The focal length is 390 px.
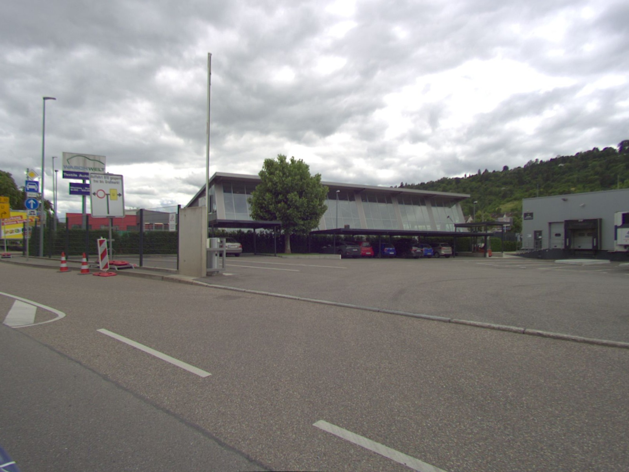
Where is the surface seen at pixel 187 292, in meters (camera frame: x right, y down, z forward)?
(-3.31, 1.41, 10.00)

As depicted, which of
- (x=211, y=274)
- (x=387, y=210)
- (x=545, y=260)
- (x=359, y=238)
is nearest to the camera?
(x=211, y=274)

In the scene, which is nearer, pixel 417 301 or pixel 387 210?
pixel 417 301

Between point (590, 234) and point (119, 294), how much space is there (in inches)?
1947

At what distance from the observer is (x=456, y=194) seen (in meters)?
69.8

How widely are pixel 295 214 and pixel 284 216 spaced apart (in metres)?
1.02

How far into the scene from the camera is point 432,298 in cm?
843

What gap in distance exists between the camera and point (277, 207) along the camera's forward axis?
108 feet

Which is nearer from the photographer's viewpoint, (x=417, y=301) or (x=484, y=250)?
(x=417, y=301)

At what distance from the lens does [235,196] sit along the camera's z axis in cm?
5099

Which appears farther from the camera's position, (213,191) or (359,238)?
(213,191)

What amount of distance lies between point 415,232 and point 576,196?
21677mm

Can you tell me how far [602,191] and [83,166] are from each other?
179 ft

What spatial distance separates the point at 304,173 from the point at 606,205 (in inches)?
1275

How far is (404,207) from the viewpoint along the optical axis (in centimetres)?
6573

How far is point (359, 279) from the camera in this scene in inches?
490

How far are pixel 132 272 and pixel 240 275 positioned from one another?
388 centimetres

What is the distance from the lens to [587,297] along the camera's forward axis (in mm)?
8612

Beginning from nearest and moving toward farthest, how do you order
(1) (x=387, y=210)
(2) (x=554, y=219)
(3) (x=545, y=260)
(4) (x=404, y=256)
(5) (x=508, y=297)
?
(5) (x=508, y=297), (4) (x=404, y=256), (3) (x=545, y=260), (2) (x=554, y=219), (1) (x=387, y=210)

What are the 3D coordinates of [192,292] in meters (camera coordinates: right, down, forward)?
(-3.12, 1.41, 9.87)

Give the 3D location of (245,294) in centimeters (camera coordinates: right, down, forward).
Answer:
(-168, 138, 942)

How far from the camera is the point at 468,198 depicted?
7179 centimetres

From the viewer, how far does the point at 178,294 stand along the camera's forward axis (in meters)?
9.54
